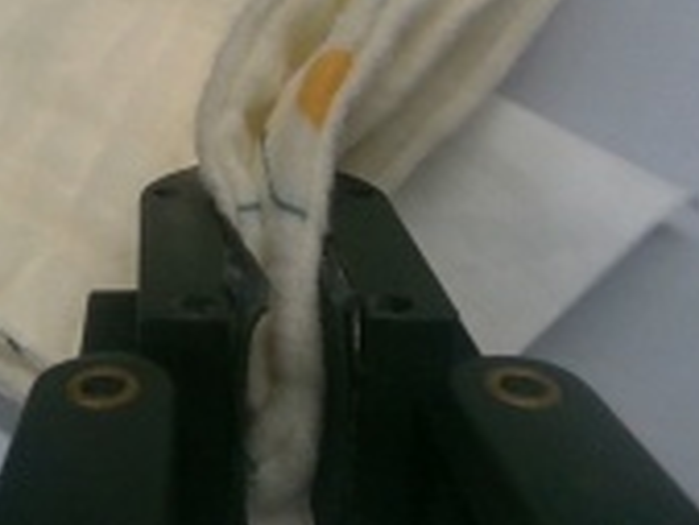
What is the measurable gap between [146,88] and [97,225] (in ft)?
0.09

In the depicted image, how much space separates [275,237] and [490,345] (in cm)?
2.9

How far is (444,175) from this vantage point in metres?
0.12

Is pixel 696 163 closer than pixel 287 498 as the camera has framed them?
No

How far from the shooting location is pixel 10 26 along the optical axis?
15.0 centimetres

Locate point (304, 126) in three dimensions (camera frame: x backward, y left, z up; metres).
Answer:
(-0.093, 0.005, 0.014)

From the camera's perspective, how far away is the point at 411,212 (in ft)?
0.39

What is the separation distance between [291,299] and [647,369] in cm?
6.2

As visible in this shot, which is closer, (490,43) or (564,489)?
(564,489)

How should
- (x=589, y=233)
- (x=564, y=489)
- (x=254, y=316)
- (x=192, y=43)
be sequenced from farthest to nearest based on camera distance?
(x=192, y=43), (x=589, y=233), (x=254, y=316), (x=564, y=489)

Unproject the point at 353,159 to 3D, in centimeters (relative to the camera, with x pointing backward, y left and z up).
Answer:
(-11.5, 0.0, 1.3)

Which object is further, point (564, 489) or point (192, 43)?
point (192, 43)

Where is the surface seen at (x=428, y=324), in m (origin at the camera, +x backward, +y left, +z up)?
(-0.078, -0.006, -0.005)

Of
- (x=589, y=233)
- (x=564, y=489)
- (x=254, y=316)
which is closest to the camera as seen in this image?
(x=564, y=489)

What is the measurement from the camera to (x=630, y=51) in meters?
0.15

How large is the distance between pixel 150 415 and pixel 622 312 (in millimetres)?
76

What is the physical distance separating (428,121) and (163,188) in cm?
3.7

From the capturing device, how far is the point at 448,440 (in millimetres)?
73

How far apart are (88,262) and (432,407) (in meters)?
0.06

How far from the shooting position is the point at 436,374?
78 millimetres

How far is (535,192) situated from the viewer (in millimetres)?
118

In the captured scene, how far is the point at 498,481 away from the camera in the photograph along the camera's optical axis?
6.5 cm

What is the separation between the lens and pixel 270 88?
3.97 inches
